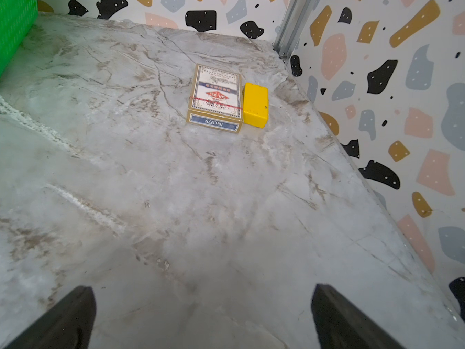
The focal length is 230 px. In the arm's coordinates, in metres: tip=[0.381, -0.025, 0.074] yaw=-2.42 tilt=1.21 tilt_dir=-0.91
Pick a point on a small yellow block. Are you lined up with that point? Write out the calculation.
Small yellow block: pixel (256, 99)
Where the gripper would land, going straight down: (188, 326)
Offset right in the picture ≈ 0.066 m
Offset up in the picture ≈ 0.213 m
Picture right, in the arm's axes = (cos(yaw), sin(yaw)) = (cos(-2.42), sin(-2.42)) = (-0.751, -0.661)
Picture up, in the arm's axes = (-sin(yaw), cos(yaw)) = (0.661, -0.751)
Move = offset right * picture right + offset up * picture up = 0.066 * (-0.751, -0.661) + 0.213 * (0.661, -0.751) = (0.091, -0.204) m
Target = tip + move = (0.381, -0.025) + (0.091, -0.204) = (0.472, -0.229) m
Distance to move = sqrt(0.091^2 + (-0.204)^2) = 0.223 m
Lined up (within 0.02 m)? 0.223 >= 0.02, so no
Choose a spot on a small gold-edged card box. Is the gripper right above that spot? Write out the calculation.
Small gold-edged card box: pixel (215, 99)
Where the gripper would land, going straight down: (188, 326)
Offset right in the picture ≈ 0.015 m
Offset up in the picture ≈ 0.192 m
Picture right, in the arm's axes = (cos(yaw), sin(yaw)) = (cos(-2.42), sin(-2.42)) = (-0.751, -0.661)
Picture up, in the arm's axes = (-sin(yaw), cos(yaw)) = (0.661, -0.751)
Move = offset right * picture right + offset up * picture up = 0.015 * (-0.751, -0.661) + 0.192 * (0.661, -0.751) = (0.116, -0.154) m
Target = tip + move = (0.381, -0.025) + (0.116, -0.154) = (0.497, -0.179) m
Distance to move = sqrt(0.116^2 + (-0.154)^2) = 0.193 m
Lined up (within 0.02 m)? 0.193 >= 0.02, so no
